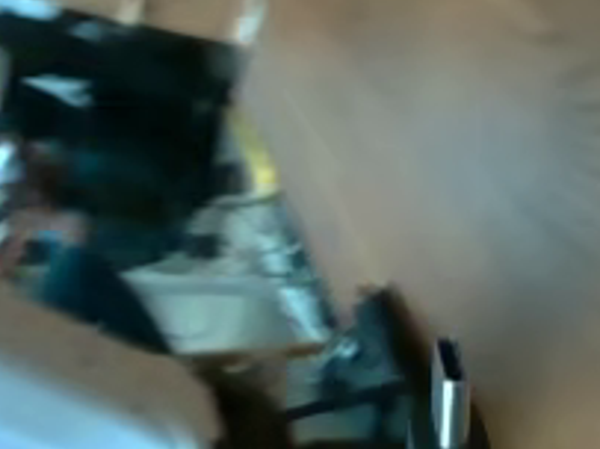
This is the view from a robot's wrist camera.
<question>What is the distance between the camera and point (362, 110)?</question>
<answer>About 0.689 m from the camera.</answer>
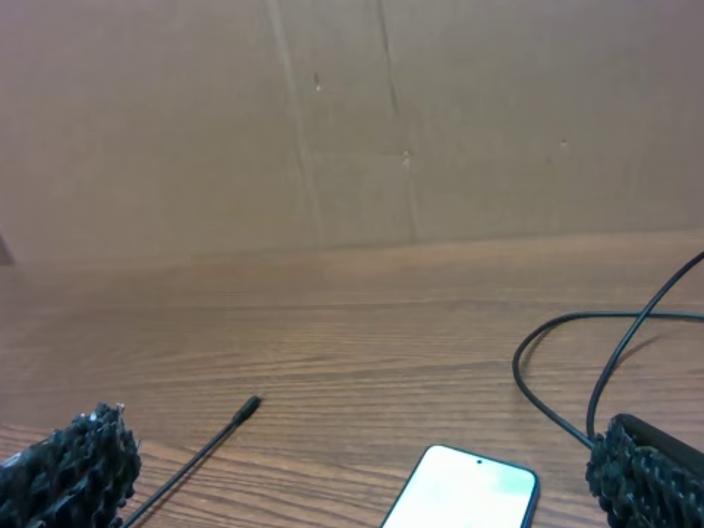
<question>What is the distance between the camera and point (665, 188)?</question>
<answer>About 0.501 m from the camera.</answer>
